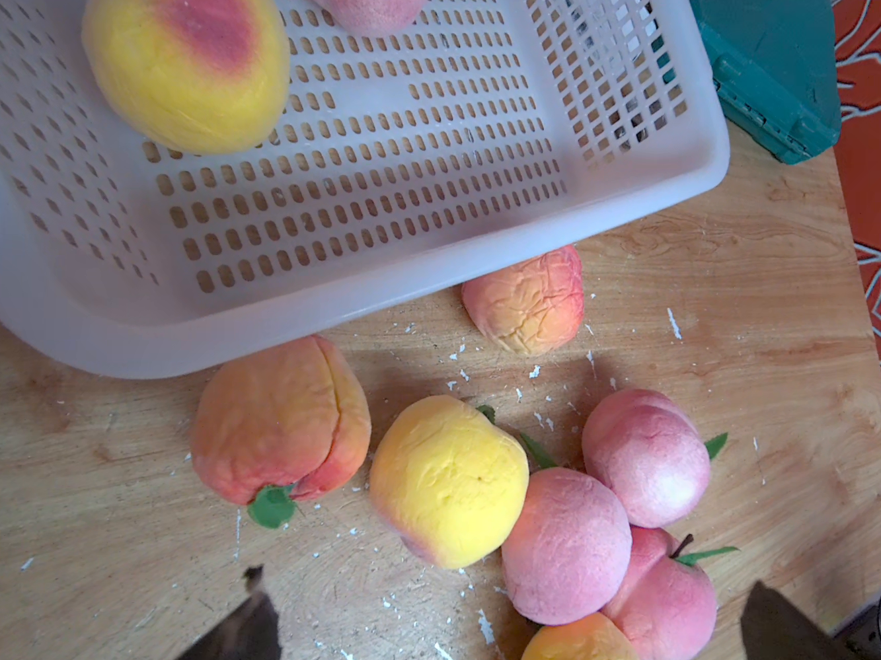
> Would taping a card over the right half of the image leave the green leaf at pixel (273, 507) mostly uncovered?
yes
> Would it be wrong to say the gripper is to the right of the green leaf in the wrist camera image?
no
